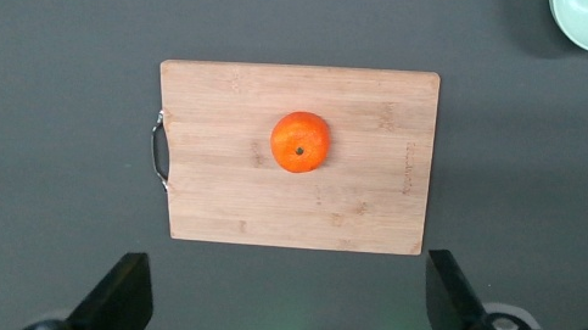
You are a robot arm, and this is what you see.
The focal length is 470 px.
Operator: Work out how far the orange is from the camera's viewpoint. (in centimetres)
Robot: The orange is at a depth of 52.1 cm.
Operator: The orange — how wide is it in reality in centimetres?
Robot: To grasp the orange, the gripper must open about 6.5 cm.
